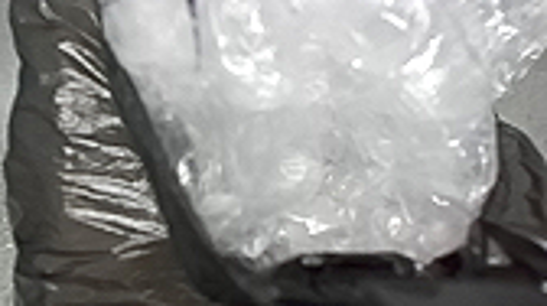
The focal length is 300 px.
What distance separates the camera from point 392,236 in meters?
0.13

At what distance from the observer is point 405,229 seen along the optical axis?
0.13 meters

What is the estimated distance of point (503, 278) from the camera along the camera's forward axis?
0.09 meters

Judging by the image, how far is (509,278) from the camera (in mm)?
94

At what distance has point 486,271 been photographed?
10.7cm

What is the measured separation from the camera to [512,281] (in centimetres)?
8.6
